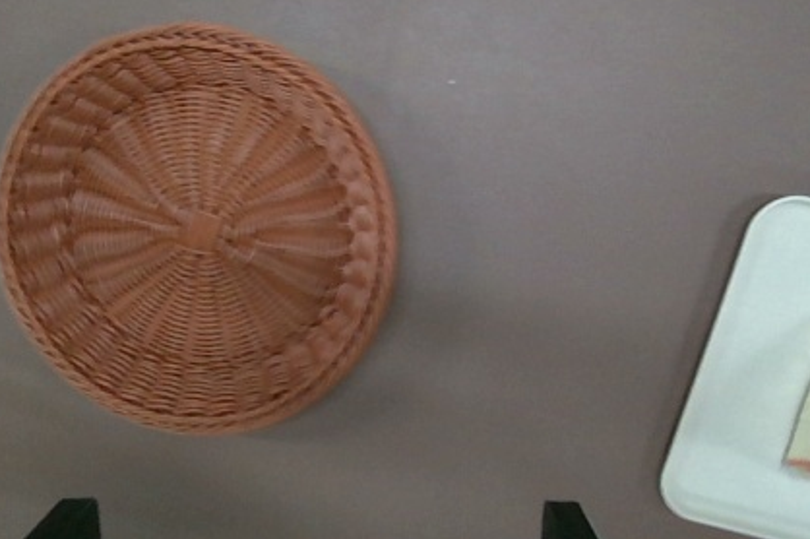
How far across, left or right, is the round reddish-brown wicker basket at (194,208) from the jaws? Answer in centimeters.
Best guess: 12.8 cm to the left.
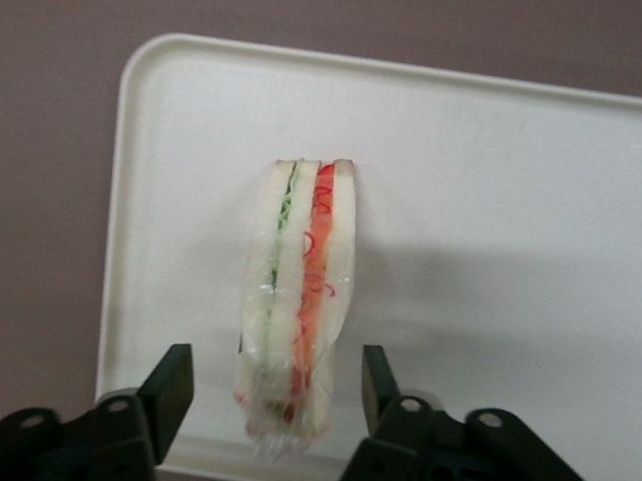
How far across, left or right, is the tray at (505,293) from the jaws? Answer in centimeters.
Best guess: 13.0 cm to the right.
